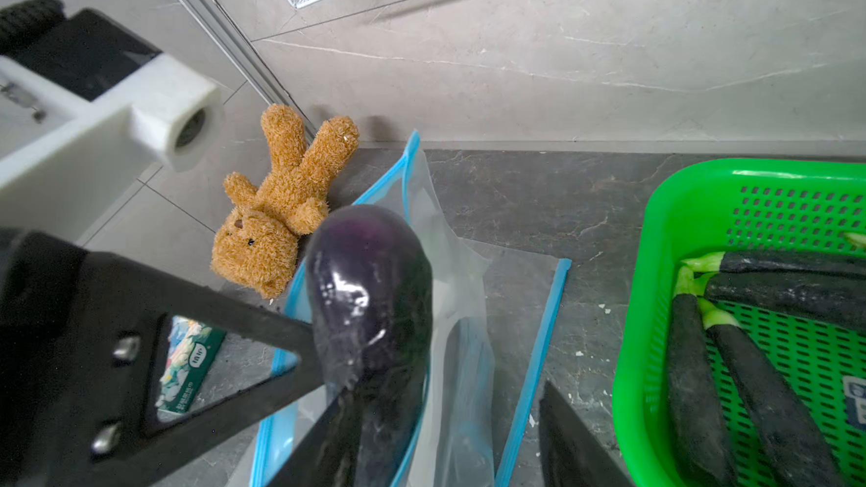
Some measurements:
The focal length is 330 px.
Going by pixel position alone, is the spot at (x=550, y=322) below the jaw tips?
no
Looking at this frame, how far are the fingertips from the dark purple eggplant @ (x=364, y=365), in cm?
approx. 2.8 cm
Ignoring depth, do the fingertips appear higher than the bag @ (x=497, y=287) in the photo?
no
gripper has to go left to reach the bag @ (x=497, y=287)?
no
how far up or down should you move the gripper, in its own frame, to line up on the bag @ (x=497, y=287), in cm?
16.6 cm down
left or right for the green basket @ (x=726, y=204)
right
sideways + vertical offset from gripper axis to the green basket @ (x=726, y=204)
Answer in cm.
24.4 cm right, 3.6 cm down
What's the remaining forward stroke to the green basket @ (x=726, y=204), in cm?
approx. 20.7 cm
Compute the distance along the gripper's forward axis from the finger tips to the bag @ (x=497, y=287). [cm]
approx. 25.9 cm
